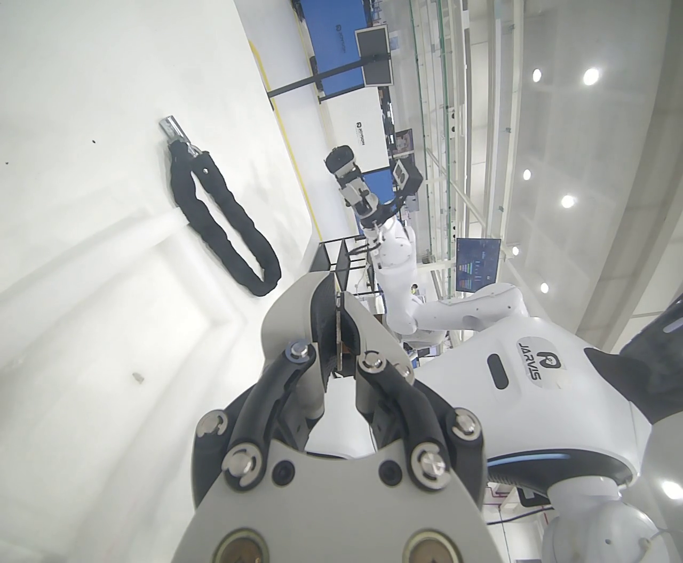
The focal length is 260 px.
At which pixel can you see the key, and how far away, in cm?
[339, 333], 12.1 cm

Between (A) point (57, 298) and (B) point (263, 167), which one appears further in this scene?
(B) point (263, 167)

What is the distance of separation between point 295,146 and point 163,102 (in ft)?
9.98

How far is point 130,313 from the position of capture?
0.22 meters

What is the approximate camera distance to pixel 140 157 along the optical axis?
10.44 inches

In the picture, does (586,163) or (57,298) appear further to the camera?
(586,163)

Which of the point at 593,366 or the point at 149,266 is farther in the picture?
the point at 593,366

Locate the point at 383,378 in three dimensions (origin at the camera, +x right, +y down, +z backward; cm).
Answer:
(1.5, 2.8, -8.3)

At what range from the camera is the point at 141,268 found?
0.24 metres

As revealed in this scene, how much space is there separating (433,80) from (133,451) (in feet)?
21.69

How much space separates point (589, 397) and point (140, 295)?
23.15 inches

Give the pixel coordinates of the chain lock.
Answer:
(221,221)

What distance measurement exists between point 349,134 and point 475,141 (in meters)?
2.89

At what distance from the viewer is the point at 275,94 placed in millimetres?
2205

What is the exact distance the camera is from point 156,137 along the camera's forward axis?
11.30 inches

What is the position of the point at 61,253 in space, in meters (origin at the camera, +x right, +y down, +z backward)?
(-0.217, -0.032, -0.186)

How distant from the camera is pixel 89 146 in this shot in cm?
21.4

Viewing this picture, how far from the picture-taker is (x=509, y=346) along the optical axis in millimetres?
438

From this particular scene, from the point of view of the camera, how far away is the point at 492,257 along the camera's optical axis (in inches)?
157.73
